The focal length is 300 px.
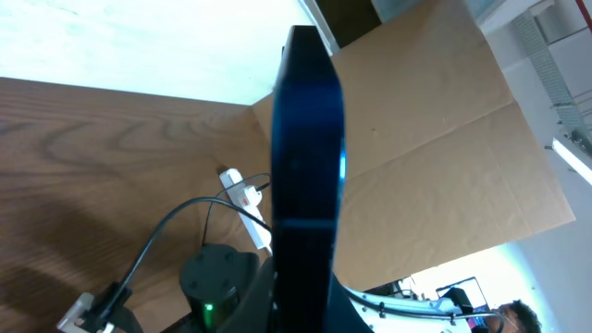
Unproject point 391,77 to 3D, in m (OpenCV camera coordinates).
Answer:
(0.304, -0.292, 0.976)

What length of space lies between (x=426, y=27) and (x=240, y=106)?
65.0 centimetres

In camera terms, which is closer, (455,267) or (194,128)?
(194,128)

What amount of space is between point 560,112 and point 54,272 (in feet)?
13.021

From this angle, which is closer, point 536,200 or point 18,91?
point 18,91

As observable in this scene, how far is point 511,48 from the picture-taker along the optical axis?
121.03 inches

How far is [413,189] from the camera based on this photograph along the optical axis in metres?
1.015

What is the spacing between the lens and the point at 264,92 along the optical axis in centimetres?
104.8

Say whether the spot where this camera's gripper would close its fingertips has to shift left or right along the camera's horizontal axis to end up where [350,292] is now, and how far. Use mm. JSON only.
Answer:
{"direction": "right", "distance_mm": 59}

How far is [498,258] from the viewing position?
3357mm

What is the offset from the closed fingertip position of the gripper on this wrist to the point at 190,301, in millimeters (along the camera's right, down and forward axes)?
(-90, 79, 156)

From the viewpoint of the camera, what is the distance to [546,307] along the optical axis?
10.788 ft

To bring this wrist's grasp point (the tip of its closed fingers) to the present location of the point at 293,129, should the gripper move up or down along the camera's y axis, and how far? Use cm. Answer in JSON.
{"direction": "up", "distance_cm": 4.0}

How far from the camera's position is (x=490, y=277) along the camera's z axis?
339.7cm

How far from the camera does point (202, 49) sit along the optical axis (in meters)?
0.556

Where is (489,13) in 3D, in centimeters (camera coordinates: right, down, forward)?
(150.3, -120.4, 233.3)

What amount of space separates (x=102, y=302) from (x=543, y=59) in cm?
380.8

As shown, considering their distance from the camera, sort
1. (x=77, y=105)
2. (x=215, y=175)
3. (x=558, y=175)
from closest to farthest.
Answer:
(x=77, y=105), (x=215, y=175), (x=558, y=175)

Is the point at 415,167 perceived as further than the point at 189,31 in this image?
Yes

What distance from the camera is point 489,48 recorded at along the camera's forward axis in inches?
34.70

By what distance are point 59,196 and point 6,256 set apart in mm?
90

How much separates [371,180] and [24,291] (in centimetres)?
92.3

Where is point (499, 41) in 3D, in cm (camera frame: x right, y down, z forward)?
(209.3, -131.0, 310.2)

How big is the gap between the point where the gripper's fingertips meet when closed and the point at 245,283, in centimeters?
17.9

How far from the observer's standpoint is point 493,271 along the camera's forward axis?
11.107 ft

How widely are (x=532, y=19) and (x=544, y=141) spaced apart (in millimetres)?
1212

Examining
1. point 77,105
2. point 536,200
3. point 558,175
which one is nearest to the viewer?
point 77,105
